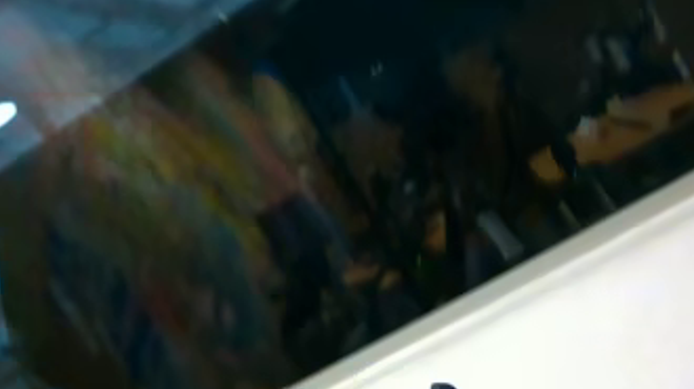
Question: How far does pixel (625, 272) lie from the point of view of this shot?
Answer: 75.6 centimetres

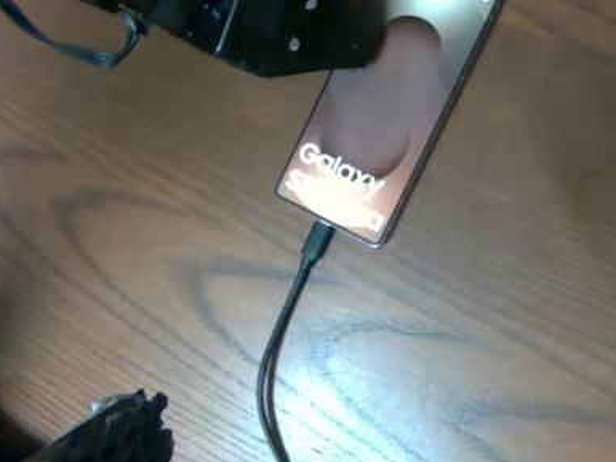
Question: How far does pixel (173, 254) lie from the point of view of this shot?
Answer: 36.3 centimetres

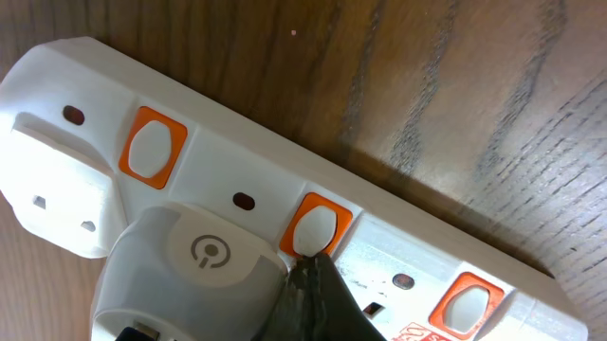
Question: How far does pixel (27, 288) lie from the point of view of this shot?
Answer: 21.5 centimetres

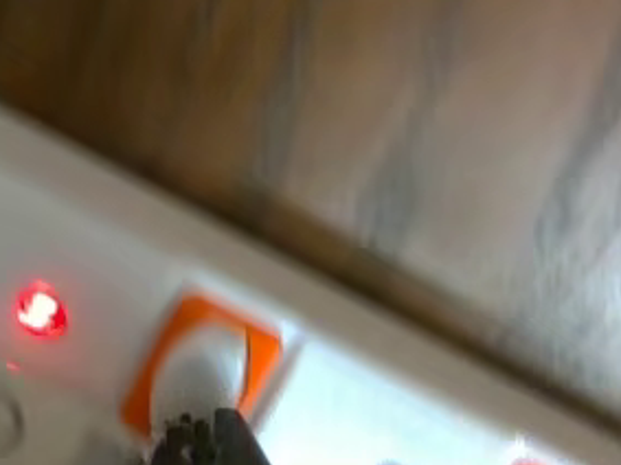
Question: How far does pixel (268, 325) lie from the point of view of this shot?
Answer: 9.8 centimetres

